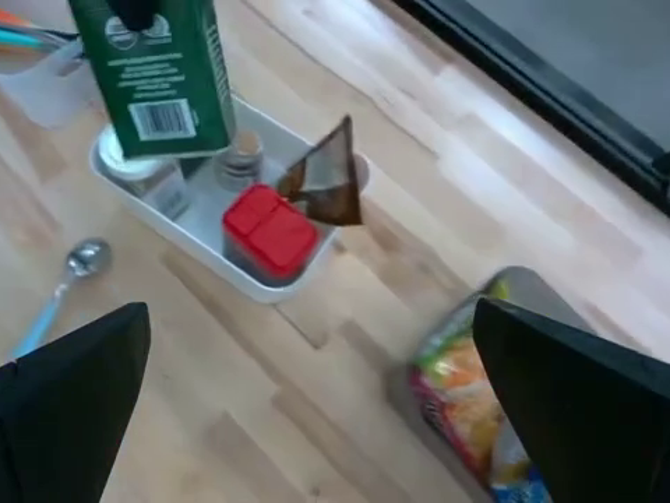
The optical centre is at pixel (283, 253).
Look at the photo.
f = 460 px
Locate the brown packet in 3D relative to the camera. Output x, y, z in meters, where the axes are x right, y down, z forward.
0.034, -0.057, 0.363

